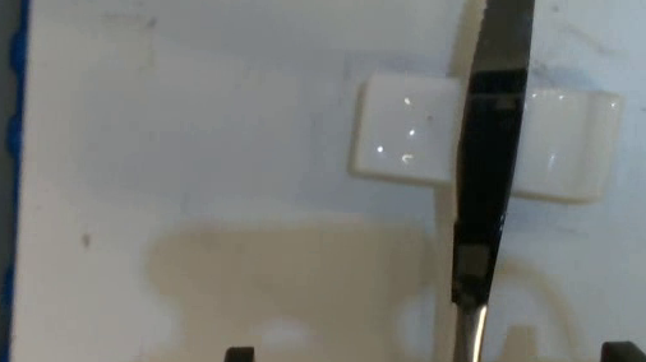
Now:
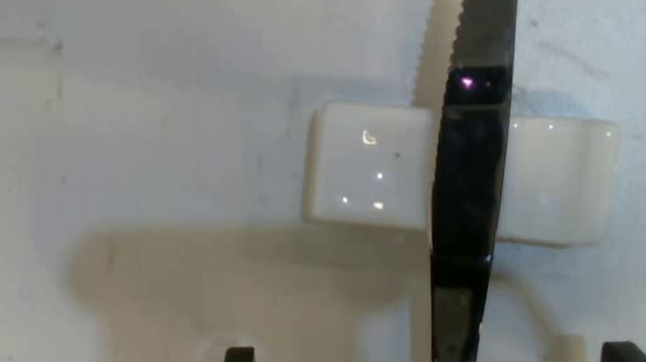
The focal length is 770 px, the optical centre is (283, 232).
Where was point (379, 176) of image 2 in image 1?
[414, 136]
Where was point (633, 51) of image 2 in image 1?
[641, 34]
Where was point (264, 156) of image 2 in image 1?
[319, 118]
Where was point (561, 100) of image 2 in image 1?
[575, 75]
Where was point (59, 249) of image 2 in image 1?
[146, 192]
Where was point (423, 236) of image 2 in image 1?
[449, 192]
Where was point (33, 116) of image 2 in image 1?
[129, 81]
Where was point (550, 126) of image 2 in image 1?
[561, 97]
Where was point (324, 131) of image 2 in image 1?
[369, 98]
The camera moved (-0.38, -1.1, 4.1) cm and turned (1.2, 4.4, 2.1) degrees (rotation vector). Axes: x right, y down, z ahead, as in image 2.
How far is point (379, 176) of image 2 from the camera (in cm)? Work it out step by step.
In image 1: (414, 136)
Lens distortion: small
Corrected for the turn = (414, 136) rotated by (-1.2, -4.4, -2.1) degrees = (350, 150)
Disparity in x = 350 - 379 = -29 px
Pixels from centre = 350 - 283 = 67 px
Depth = (focal length * move right - pixels from centre * move ahead) / disparity = (770 * (-0.38) - 67 * 4.1) / (-29) = (-292.6 - 274.7) / (-29) = -567.3 / (-29) = 19.6 cm
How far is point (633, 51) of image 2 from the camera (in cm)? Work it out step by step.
In image 1: (641, 34)
Lens distortion: small
Corrected for the turn = (641, 34) rotated by (-1.2, -4.4, -2.1) degrees = (563, 46)
Disparity in x = 563 - 633 = -70 px
Pixels from centre = 563 - 283 = 280 px
Depth = (focal length * move right - pixels from centre * move ahead) / disparity = (770 * (-0.38) - 280 * 4.1) / (-70) = (-292.6 - 1148) / (-70) = -1440.6 / (-70) = 20.6 cm
